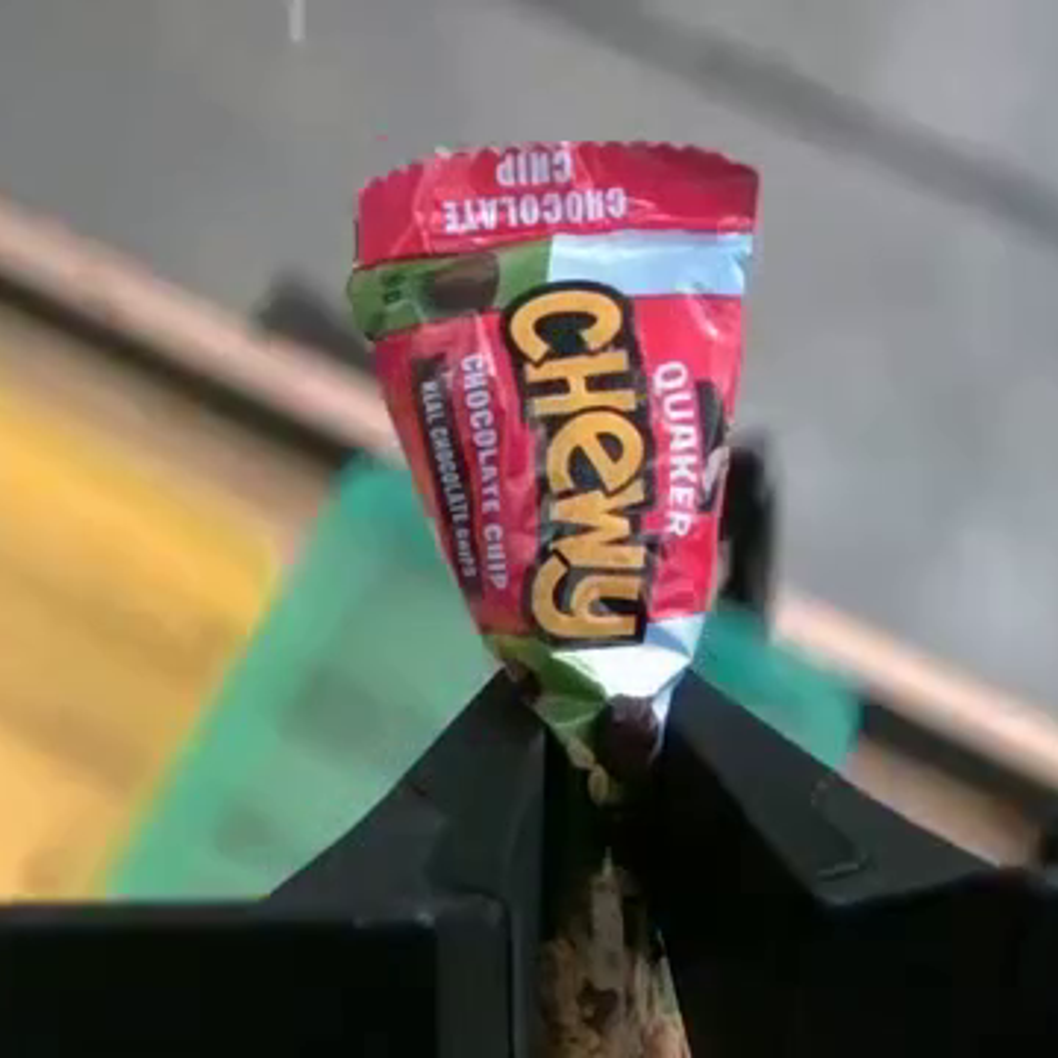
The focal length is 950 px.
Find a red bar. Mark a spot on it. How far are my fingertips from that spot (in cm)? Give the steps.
Where the fingertips would meet: pixel (593, 690), depth ≈ 10.9 cm
Red bar: pixel (562, 427), depth ≈ 8.3 cm
Forward = object depth - fingertip depth = 8.3 - 10.9 = -2.6 cm
Right of the fingertips ≈ -0.5 cm
Down from the fingertips ≈ -2.7 cm
Total distance = sqrt(forward^2 + right^2 + down^2) = sqrt((-2.6)^2 + (-0.5)^2 + (-2.7)^2) = 3.8 cm
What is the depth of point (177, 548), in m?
0.368
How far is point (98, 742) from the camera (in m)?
0.340
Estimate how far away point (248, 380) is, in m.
0.373
